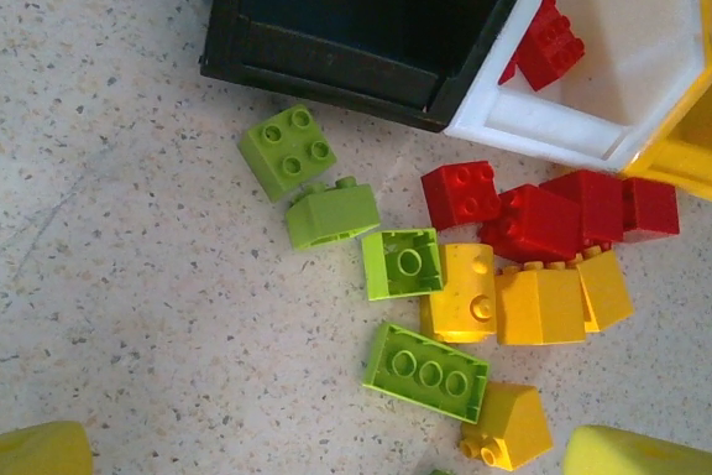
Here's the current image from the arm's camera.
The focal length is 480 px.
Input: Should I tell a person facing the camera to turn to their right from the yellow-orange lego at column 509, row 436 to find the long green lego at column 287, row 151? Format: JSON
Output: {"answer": "yes"}
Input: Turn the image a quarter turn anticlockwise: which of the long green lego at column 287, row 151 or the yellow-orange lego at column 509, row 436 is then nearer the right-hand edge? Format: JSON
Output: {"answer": "the yellow-orange lego"}
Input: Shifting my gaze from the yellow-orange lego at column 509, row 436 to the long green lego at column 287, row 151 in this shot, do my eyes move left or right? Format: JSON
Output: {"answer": "left"}
